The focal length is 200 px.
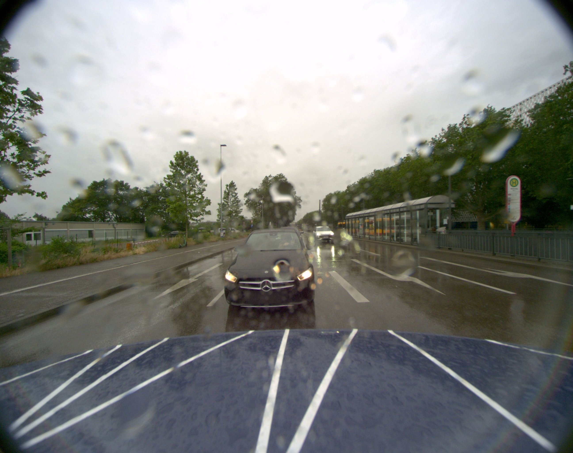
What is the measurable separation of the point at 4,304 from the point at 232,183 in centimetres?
2763

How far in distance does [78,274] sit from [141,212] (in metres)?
62.3

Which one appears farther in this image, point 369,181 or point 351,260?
point 369,181

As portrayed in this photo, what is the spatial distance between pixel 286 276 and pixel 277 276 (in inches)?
6.6

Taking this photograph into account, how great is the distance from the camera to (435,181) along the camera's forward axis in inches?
1531

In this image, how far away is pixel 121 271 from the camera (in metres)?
7.79

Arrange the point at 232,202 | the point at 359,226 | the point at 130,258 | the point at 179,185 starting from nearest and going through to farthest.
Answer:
the point at 130,258
the point at 179,185
the point at 359,226
the point at 232,202

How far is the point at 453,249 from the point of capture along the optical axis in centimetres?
1020

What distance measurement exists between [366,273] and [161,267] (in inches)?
328

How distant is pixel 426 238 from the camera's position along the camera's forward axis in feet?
39.3

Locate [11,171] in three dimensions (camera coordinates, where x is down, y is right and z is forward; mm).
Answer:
(-1959, -9393, 6853)

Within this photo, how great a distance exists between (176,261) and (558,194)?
40971 millimetres

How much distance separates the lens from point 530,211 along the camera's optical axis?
1479 inches

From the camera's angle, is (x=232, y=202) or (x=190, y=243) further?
(x=232, y=202)

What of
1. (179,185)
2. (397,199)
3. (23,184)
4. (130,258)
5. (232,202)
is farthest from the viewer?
(397,199)

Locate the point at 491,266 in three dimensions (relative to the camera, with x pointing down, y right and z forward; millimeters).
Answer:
(1416, 7626, 7530)

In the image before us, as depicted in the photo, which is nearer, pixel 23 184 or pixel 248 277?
pixel 248 277

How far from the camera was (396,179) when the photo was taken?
43.0 m

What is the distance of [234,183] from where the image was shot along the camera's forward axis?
30.9 m

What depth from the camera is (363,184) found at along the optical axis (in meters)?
64.4

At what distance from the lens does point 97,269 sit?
8.25 meters

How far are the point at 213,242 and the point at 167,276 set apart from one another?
1501 centimetres

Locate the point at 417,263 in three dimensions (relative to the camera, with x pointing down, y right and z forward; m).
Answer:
(1.47, 5.44, 8.43)
